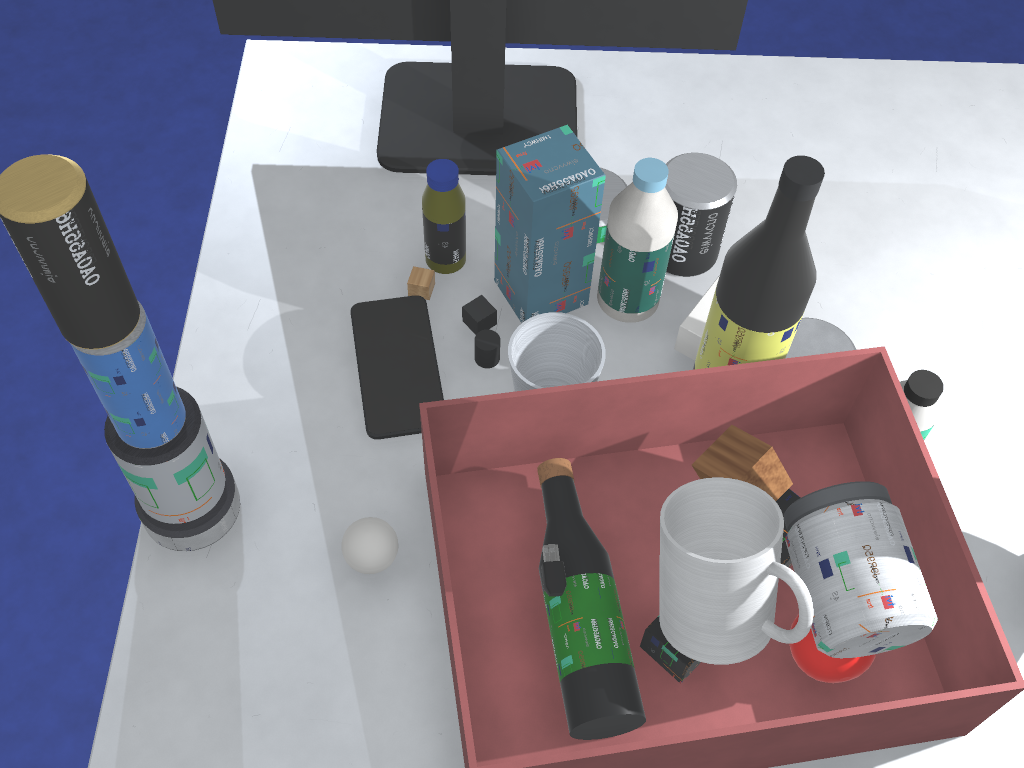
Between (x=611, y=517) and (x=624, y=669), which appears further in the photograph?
(x=611, y=517)

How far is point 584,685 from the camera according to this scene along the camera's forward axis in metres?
0.856

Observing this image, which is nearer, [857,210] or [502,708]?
[502,708]

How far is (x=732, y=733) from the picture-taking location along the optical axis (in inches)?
30.62

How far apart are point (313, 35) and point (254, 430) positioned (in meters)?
0.425

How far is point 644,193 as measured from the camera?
3.248 ft

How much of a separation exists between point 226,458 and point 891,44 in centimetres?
212.5

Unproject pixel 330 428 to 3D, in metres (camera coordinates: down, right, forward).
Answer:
(0.041, -0.168, 1.043)

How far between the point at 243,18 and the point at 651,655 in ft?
2.453

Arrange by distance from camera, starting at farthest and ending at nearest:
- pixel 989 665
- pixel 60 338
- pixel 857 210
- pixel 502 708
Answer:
1. pixel 60 338
2. pixel 857 210
3. pixel 502 708
4. pixel 989 665

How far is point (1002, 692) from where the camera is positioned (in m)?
0.801

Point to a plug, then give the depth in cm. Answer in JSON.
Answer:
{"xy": [553, 571], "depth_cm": 89.2}

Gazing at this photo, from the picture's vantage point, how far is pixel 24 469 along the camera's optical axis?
1939 millimetres

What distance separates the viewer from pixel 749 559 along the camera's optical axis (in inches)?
30.97

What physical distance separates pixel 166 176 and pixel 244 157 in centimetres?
118.4

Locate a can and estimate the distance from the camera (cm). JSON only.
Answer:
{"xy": [699, 210], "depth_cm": 106.3}

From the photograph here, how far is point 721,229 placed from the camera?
1103mm

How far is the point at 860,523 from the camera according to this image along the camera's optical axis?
0.821 m

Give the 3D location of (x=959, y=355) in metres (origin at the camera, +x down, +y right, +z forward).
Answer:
(-0.028, 0.440, 1.106)
